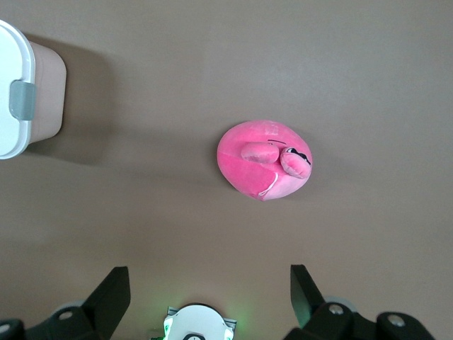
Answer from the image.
Question: Measured only along the gripper's pointing direction, how far away from the fingertips is the round magenta plush toy? Reply in plain English.
Answer: Approx. 10.6 inches.

Question: Quick one: is the round magenta plush toy leftward of the tool tip?
Answer: no

